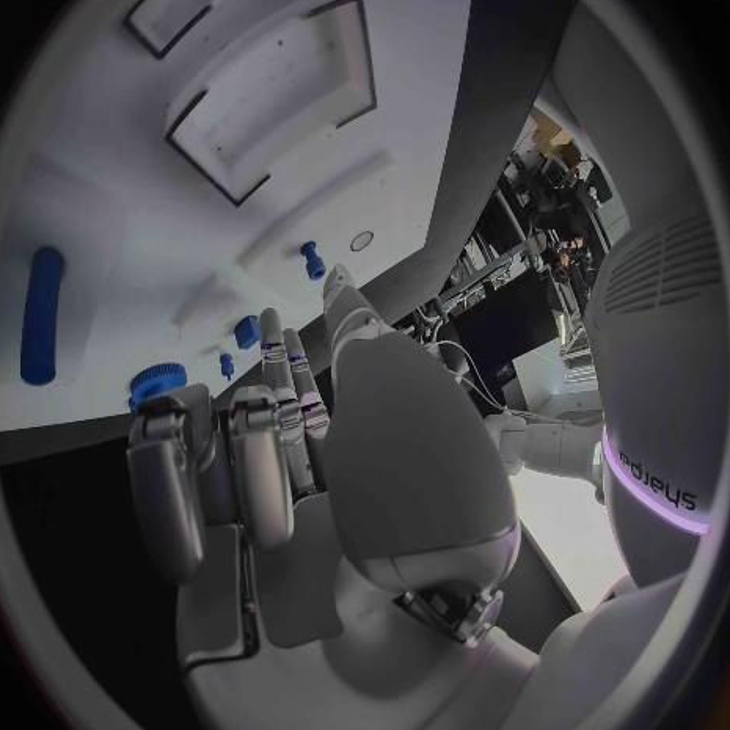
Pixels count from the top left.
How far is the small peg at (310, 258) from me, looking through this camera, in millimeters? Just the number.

136

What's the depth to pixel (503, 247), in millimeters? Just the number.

1122

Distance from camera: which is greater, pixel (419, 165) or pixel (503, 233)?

pixel (503, 233)

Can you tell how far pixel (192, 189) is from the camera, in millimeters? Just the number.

61

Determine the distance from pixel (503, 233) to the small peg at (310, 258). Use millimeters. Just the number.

1435

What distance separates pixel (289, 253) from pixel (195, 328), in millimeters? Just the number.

87

